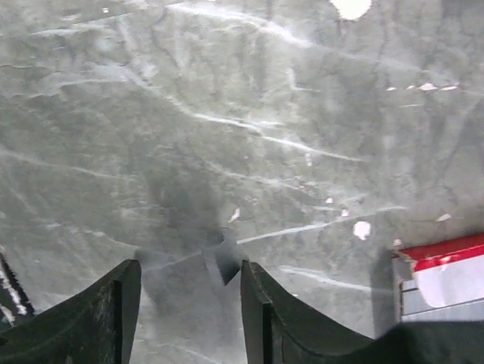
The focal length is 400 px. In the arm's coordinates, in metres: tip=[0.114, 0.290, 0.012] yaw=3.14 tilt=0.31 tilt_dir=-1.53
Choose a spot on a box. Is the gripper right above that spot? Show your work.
Box: pixel (462, 276)
Spot straight below the gripper: (190, 259)
Gap right in the picture ≈ 0.092 m
Gap up in the picture ≈ 0.007 m, ignoring height (the point only appears below the landing spot because of the viewpoint)
Picture right, in the arm's axes = (cos(yaw), sin(yaw)) = (cos(3.14), sin(3.14)) = (-1.000, 0.002)
Picture up, in the arm's axes = (-sin(yaw), cos(yaw)) = (-0.002, -1.000)
Move = gap right × picture right + gap up × picture up = 0.092 × (-1.000, 0.002) + 0.007 × (-0.002, -1.000) = (-0.092, -0.007) m
Target = tip + move = (0.114, 0.290) + (-0.092, -0.007) = (0.022, 0.283) m
Distance to move = √((-0.092)² + (-0.007)²) = 0.092 m
Lined up (within 0.02 m)? 0.092 ≥ 0.02, so no
